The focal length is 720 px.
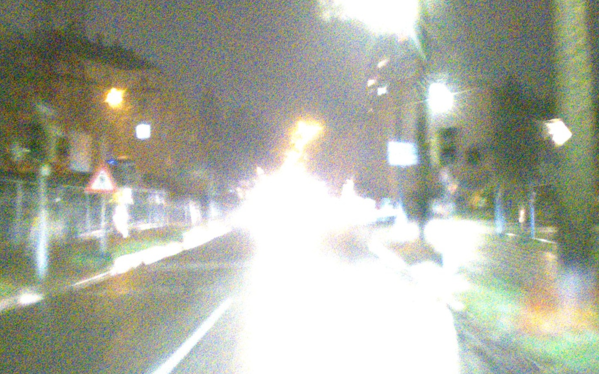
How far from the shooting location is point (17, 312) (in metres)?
10.5

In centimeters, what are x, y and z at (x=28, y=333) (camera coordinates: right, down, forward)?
(-325, 168, 883)

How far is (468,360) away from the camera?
695 centimetres

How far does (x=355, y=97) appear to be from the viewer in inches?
991

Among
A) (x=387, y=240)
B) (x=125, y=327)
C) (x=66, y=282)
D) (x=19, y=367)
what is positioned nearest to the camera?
(x=19, y=367)

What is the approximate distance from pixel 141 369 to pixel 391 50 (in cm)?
1976

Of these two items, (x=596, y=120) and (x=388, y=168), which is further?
(x=388, y=168)

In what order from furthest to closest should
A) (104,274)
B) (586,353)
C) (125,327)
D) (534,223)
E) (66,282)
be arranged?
1. (534,223)
2. (104,274)
3. (66,282)
4. (125,327)
5. (586,353)

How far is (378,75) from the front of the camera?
24928 mm

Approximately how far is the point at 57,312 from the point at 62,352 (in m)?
3.00

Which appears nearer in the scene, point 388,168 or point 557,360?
point 557,360

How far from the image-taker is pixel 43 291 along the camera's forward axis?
13.0 metres

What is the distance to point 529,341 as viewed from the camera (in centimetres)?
738

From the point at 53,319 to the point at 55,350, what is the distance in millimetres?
2282

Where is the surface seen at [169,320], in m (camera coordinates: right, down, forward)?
(-1.69, 1.66, 9.49)

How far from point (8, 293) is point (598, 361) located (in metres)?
9.22

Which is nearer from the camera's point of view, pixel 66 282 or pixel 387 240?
pixel 66 282

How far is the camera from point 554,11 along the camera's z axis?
7.95 m

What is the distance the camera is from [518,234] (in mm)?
23562

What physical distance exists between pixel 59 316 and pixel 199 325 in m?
2.41

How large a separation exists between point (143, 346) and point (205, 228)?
26.9 m

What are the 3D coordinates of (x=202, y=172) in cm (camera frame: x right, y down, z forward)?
(-500, -73, 3758)

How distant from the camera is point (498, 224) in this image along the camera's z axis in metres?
25.6
